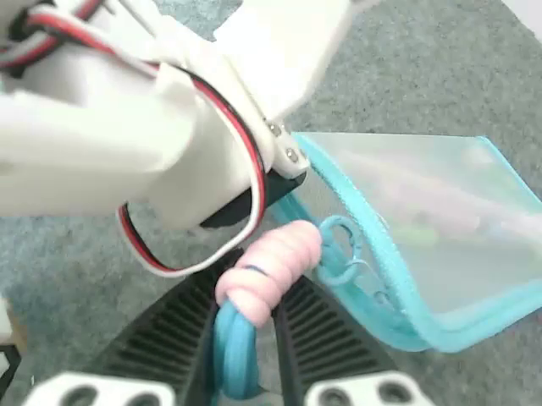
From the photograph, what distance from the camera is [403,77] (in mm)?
344

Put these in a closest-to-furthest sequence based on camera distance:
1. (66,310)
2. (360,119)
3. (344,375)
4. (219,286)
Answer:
(344,375)
(219,286)
(66,310)
(360,119)

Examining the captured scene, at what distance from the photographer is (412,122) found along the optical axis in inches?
12.92

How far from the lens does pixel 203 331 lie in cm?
9.5

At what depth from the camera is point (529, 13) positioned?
14.89 inches

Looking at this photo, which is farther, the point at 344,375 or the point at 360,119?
the point at 360,119

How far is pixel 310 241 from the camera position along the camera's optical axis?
0.385ft

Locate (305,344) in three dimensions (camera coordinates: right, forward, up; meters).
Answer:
(0.009, 0.091, -0.034)

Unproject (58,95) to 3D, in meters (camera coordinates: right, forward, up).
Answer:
(-0.048, 0.088, 0.024)

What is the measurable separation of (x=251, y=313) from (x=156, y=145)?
47mm

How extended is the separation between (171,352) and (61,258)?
19.5cm

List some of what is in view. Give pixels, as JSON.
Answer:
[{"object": "pouch", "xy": [423, 224]}]

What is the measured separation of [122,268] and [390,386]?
8.35 inches

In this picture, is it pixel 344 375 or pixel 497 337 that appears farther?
pixel 497 337

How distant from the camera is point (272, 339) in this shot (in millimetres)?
251

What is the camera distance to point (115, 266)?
25.1cm

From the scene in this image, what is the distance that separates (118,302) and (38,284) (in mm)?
49

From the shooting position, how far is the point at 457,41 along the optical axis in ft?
1.195
